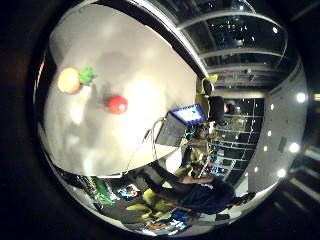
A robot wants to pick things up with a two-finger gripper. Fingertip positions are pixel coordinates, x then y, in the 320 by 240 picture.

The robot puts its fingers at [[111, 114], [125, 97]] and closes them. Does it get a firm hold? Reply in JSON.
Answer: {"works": true}

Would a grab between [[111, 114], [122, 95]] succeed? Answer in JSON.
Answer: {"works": true}

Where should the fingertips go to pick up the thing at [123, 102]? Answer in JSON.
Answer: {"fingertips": [[113, 115], [122, 95]]}

